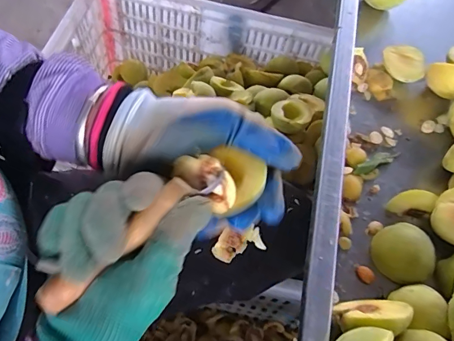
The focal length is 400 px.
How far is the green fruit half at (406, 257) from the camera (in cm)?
37.1
